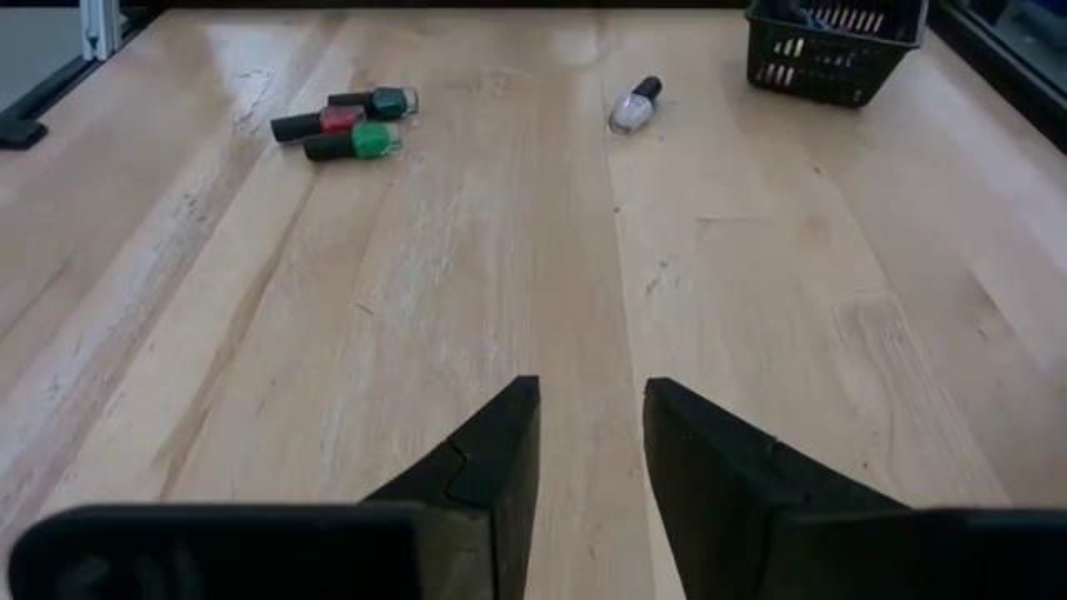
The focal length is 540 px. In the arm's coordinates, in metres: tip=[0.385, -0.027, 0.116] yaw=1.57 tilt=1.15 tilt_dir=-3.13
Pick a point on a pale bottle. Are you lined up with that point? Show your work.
Pale bottle: at (634, 105)
Going straight down, the gripper lands at: (575, 582)
Error right in the picture ≈ 0.054 m
Error up in the picture ≈ 0.297 m
Picture right, in the arm's axes = (cos(yaw), sin(yaw)) = (cos(1.57), sin(1.57)) = (0.001, 1.000)
Picture up, in the arm's axes = (-sin(yaw), cos(yaw)) = (-1.000, 0.001)
Move = error right × picture right + error up × picture up = 0.054 × (0.001, 1.000) + 0.297 × (-1.000, 0.001) = (-0.297, 0.054) m
Target = tip + move = (0.385, -0.027) + (-0.297, 0.054) = (0.088, 0.027) m
Distance to move = √((-0.297)² + 0.054²) = 0.302 m
Lined up (within 0.02 m)? 0.302 ≥ 0.02, so no
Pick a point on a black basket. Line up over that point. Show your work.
Black basket: at (834, 40)
Going straight down, the gripper lands at: (575, 582)
Error right in the picture ≈ 0.184 m
Error up in the picture ≈ 0.310 m
Picture right, in the arm's axes = (cos(yaw), sin(yaw)) = (cos(1.57), sin(1.57)) = (0.001, 1.000)
Picture up, in the arm's axes = (-sin(yaw), cos(yaw)) = (-1.000, 0.001)
Move = error right × picture right + error up × picture up = 0.184 × (0.001, 1.000) + 0.310 × (-1.000, 0.001) = (-0.310, 0.184) m
Target = tip + move = (0.385, -0.027) + (-0.310, 0.184) = (0.075, 0.157) m
Distance to move = √((-0.310)² + 0.184²) = 0.360 m
Lined up before moving (within 0.02 m)? 0.360 ≥ 0.02, so no
